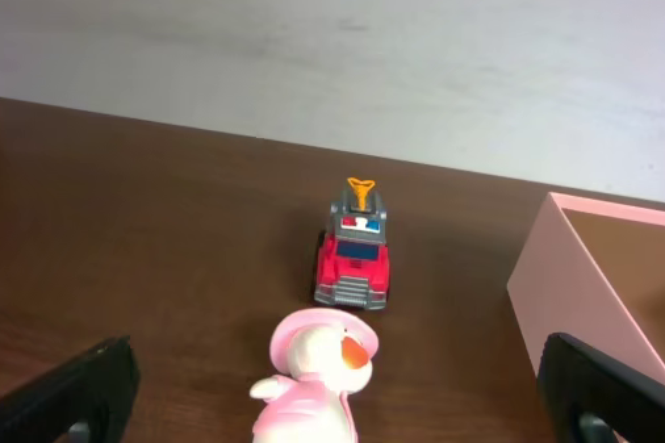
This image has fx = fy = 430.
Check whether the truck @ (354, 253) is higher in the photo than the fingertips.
Yes.
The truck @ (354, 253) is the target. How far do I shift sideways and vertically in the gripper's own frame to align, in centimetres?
1.0cm to the right / 10.0cm down.
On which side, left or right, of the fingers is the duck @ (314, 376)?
Left.
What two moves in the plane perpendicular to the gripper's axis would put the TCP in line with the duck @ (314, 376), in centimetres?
1.4cm to the left / 11.2cm down.
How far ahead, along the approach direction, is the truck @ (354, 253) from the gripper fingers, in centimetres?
~20.3cm.
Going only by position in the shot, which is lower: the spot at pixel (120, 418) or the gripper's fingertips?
The spot at pixel (120, 418).
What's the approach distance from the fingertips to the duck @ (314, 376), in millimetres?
~97mm.
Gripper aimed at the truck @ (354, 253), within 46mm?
No.
